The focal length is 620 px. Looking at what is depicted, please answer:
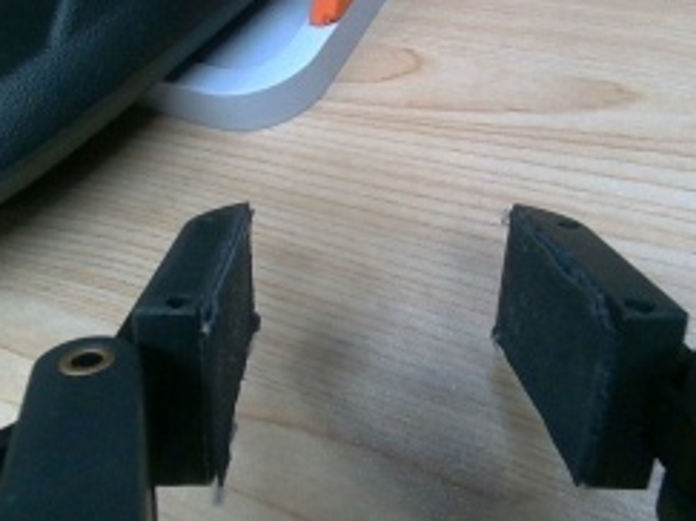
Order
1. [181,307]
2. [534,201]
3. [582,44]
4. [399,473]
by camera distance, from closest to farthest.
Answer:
[181,307], [399,473], [534,201], [582,44]

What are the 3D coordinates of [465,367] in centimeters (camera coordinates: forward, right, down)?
(11.6, 2.1, 1.9)

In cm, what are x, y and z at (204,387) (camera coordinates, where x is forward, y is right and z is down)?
(7.1, -1.6, 1.4)

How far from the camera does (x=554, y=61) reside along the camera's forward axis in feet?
0.504

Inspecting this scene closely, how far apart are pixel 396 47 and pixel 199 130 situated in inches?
2.23

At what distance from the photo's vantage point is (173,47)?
13.3cm

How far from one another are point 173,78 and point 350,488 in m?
0.104

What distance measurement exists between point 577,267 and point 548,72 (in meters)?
0.088

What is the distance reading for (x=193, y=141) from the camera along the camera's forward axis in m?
0.154

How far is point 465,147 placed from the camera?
5.63 inches

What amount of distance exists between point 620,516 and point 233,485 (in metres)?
0.062

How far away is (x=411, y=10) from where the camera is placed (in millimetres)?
171

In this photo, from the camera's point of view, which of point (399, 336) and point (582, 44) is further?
point (582, 44)

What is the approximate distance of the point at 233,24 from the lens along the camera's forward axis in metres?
0.163

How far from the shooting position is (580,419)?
0.079m

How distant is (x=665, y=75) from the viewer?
0.147 m

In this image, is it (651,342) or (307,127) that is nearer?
(651,342)

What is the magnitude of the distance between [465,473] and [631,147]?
0.262 feet

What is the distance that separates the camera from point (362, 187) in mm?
140

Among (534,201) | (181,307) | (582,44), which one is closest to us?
(181,307)

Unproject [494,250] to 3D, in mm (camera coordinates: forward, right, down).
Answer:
(128, 29, -2)

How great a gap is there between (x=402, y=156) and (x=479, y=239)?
0.093 feet

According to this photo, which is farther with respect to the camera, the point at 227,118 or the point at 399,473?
the point at 227,118
